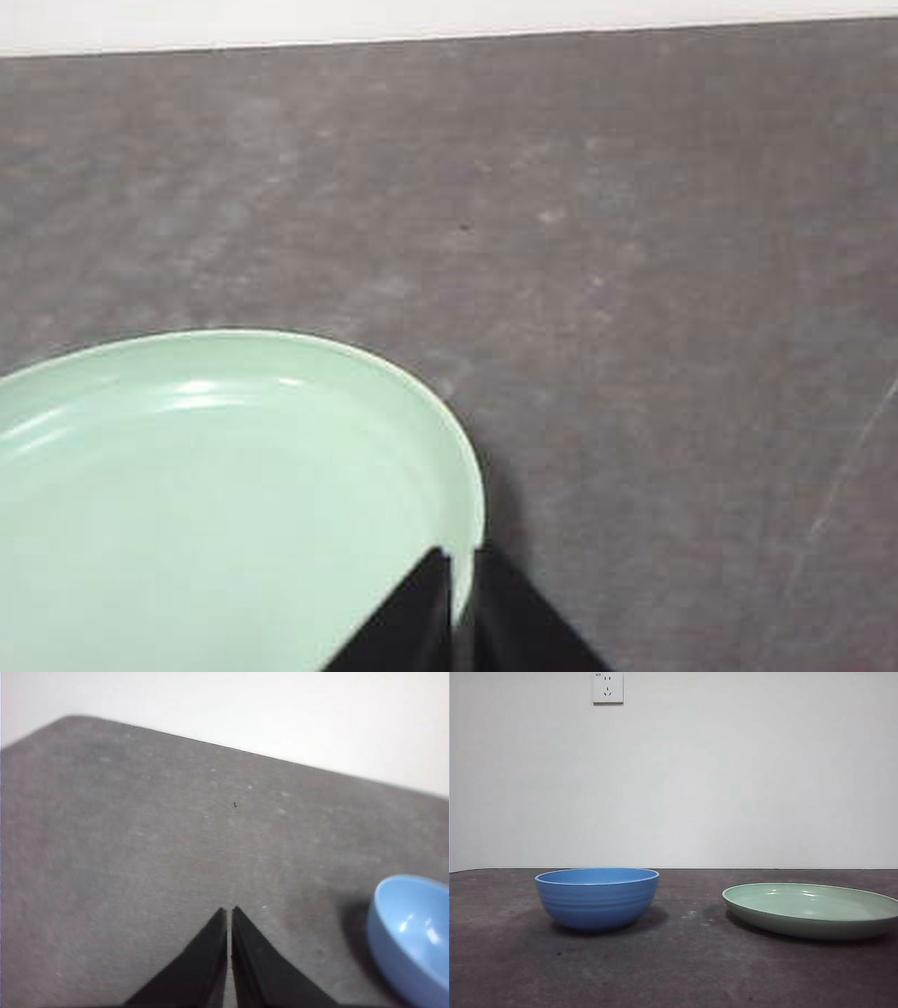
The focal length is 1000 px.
In the wrist camera view, aligning the jaws with the plate @ <105, 587> takes a move of 0.101 metres left and 0.098 metres down.
Ignoring sideways offset, the plate @ <105, 587> is ahead of the fingertips along the tool axis by 0.138 metres.
